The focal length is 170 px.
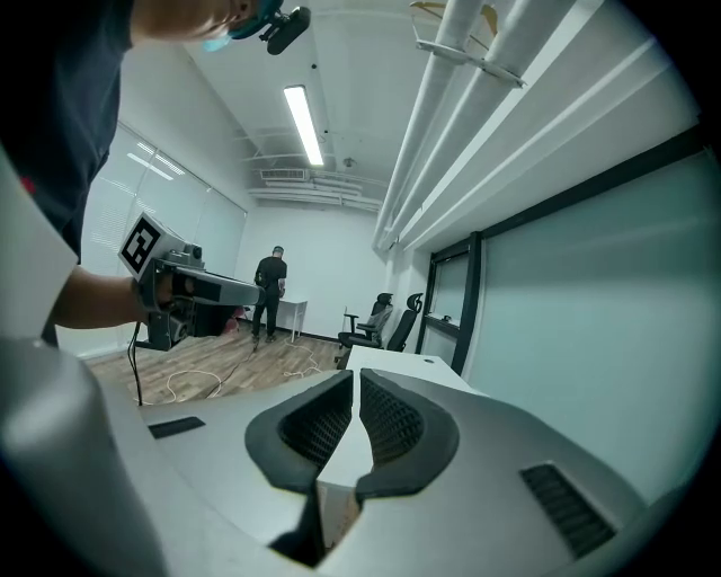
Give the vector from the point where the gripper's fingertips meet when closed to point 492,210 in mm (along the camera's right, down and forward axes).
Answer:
(899, -561, 818)

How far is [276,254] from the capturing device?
2658mm

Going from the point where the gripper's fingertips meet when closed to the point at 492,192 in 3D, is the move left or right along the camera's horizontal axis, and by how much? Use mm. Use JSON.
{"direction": "right", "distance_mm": 779}

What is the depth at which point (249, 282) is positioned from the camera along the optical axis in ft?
10.531

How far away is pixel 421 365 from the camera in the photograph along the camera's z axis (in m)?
0.927

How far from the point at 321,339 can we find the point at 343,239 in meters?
2.098

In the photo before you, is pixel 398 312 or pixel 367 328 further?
pixel 398 312

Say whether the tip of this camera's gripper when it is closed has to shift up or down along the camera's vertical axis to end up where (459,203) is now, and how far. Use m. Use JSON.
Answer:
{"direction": "up", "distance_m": 0.724}

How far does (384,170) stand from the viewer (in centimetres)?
273.5

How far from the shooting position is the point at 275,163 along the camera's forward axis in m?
2.845

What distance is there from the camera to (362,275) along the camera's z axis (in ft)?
11.122

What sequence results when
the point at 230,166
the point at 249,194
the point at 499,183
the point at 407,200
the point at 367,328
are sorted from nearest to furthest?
the point at 499,183, the point at 407,200, the point at 367,328, the point at 230,166, the point at 249,194

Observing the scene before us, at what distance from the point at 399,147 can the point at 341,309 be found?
3015 millimetres

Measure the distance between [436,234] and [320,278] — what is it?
239.2 cm

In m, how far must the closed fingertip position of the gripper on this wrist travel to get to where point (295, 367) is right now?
2.344

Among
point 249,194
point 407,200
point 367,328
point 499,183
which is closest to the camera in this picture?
point 499,183

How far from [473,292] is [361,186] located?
105.31 inches

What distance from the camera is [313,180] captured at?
2.894 m

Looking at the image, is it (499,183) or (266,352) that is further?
(266,352)

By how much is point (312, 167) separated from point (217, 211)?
1944mm

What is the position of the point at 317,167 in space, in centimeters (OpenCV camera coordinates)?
(-85.2, -230.1, 287.8)

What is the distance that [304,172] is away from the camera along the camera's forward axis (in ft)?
8.541

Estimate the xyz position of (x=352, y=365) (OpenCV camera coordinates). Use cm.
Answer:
(-4.5, 40.9, 81.4)

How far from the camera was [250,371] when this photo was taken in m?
1.664

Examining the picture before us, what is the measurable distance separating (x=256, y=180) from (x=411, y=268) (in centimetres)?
373.6

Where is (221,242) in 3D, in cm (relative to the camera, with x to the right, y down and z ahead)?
(-257.0, -78.2, 257.3)

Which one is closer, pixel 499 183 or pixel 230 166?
pixel 499 183
